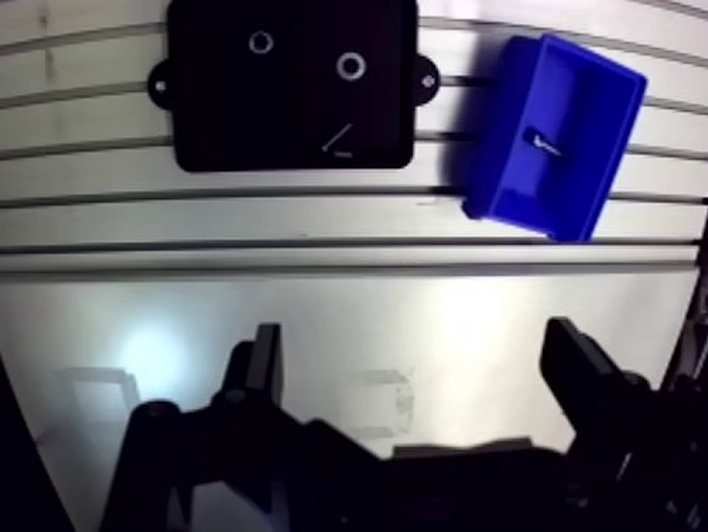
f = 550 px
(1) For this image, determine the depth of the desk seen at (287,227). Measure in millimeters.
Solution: 487mm.
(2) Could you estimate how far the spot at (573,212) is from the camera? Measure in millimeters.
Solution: 455mm.
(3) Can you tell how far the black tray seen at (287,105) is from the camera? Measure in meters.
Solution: 0.431m.
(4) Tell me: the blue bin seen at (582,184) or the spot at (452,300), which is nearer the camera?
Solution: The blue bin seen at (582,184).
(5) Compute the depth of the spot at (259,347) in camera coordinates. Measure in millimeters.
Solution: 147mm.
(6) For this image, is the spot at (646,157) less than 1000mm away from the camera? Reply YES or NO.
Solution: YES.
